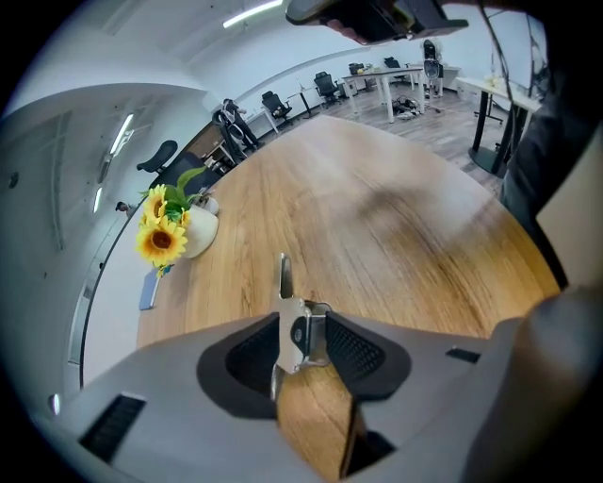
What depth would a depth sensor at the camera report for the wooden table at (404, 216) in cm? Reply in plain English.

Around 13.9 cm.

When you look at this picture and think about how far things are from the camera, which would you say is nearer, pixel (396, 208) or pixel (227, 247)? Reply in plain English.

Should be pixel (396, 208).

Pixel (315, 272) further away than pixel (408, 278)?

Yep.

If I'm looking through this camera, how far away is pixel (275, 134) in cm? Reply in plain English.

Roughly 345.8 cm from the viewpoint.

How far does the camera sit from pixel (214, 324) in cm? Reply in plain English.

17.8 cm or so.

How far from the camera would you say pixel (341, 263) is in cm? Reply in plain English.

Approximately 14.7 cm.

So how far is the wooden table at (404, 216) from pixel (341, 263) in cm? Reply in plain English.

Somewhere around 9.0 cm.

